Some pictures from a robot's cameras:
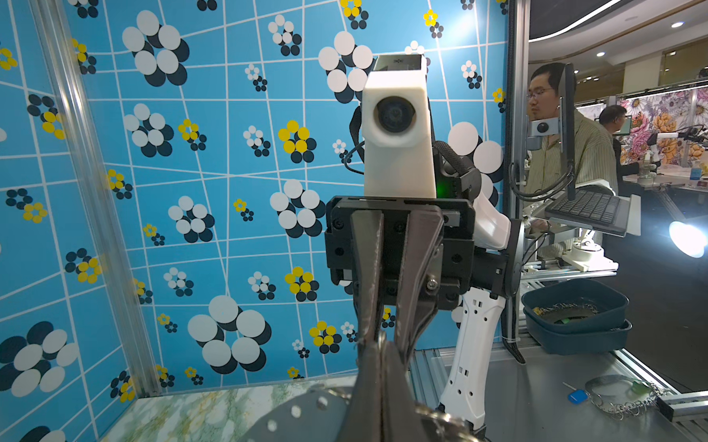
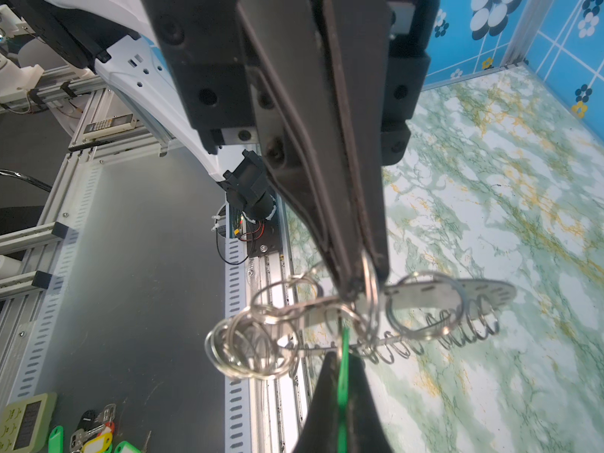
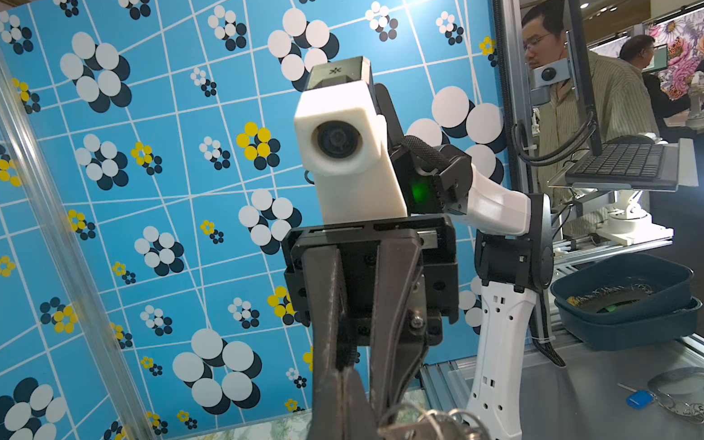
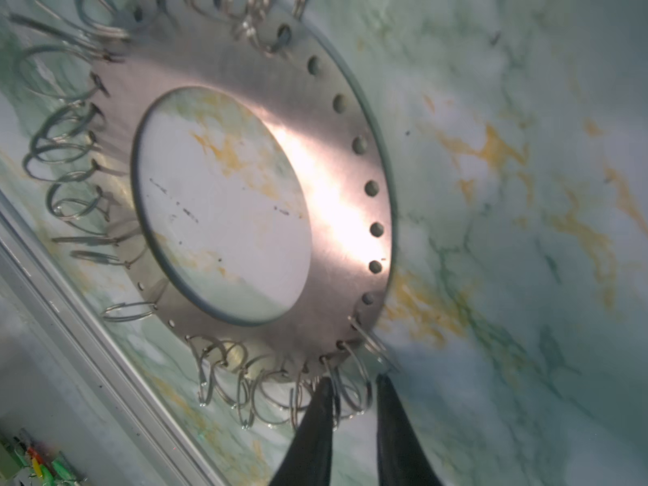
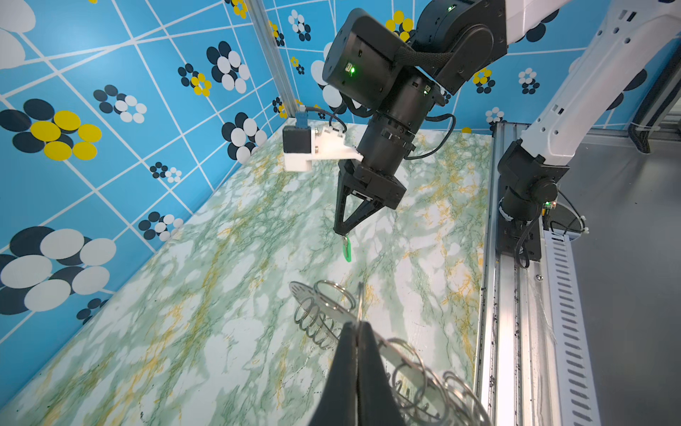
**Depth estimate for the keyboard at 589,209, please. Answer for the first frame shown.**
588 mm

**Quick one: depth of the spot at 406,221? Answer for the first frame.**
162 mm

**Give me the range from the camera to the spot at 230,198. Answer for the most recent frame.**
658 mm

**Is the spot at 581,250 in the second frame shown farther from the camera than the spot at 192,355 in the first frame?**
no

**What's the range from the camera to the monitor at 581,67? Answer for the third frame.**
490 mm

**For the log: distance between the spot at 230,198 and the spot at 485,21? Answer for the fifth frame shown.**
654 mm

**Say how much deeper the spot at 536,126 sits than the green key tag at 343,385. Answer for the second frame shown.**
465 mm

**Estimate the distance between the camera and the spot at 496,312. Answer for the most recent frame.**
386 mm

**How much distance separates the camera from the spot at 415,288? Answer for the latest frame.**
426 mm

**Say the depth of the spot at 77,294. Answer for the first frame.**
648 mm

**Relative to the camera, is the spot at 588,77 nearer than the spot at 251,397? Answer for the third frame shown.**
yes

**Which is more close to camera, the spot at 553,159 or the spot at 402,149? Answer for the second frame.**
the spot at 402,149

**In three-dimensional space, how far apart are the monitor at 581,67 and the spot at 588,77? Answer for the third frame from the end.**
18 mm

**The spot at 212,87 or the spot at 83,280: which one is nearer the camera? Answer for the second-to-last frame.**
the spot at 212,87

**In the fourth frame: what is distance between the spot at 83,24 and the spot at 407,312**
146 mm

